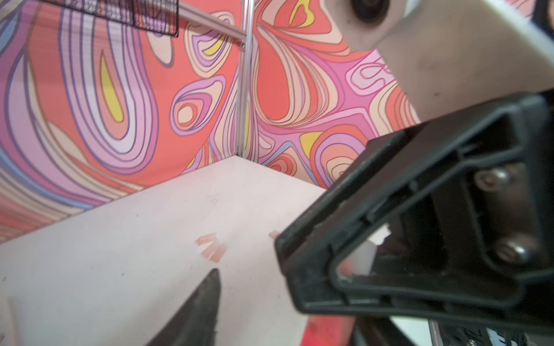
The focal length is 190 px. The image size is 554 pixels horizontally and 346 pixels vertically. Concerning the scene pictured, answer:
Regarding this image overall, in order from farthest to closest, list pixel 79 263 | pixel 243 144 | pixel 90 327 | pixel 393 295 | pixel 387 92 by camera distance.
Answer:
pixel 243 144, pixel 387 92, pixel 79 263, pixel 90 327, pixel 393 295

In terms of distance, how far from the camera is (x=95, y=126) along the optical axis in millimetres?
455

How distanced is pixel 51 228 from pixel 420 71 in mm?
626

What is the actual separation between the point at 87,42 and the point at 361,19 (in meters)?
0.58

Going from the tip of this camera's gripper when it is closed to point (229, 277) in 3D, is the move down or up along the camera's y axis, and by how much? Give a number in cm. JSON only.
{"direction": "down", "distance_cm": 13.3}

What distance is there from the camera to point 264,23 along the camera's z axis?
724 millimetres

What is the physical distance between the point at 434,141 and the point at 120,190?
680mm

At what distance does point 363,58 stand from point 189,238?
674mm

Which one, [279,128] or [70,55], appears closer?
[70,55]

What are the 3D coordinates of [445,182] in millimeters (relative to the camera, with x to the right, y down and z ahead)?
(58, 4, 67)

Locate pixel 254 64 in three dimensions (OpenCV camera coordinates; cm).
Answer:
(-10.2, -40.2, 79.1)

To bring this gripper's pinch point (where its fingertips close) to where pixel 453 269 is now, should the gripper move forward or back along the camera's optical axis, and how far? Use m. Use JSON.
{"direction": "back", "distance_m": 0.025}

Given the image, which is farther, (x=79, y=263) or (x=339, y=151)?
(x=339, y=151)

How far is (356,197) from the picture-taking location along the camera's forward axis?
6.7cm

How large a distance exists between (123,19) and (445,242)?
63.9 cm

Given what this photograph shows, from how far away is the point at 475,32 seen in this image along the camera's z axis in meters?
0.07

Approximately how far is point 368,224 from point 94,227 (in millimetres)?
553

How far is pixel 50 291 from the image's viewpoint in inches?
11.53

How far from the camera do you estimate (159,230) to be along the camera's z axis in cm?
42.8

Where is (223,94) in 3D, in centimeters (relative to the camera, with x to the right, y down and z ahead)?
(-22.1, -28.0, 77.0)

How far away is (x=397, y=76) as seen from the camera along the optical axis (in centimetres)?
10.0

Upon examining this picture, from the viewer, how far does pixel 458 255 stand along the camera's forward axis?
6.8 cm

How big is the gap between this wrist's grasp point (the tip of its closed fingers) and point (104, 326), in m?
0.33

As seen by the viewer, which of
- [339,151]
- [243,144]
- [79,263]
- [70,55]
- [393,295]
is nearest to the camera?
[393,295]

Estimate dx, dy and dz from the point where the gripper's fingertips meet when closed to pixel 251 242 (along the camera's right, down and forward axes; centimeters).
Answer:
(-6.2, 10.3, 34.1)

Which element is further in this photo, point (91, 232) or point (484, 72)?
point (91, 232)

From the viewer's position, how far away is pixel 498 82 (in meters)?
0.07
